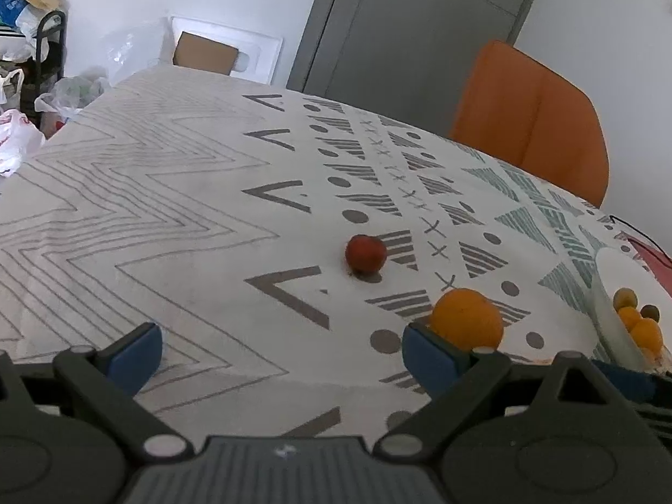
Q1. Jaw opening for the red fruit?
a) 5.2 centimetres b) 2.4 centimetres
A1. b

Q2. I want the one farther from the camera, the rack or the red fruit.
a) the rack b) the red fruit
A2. a

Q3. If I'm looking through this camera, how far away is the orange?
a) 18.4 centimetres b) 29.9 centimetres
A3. a

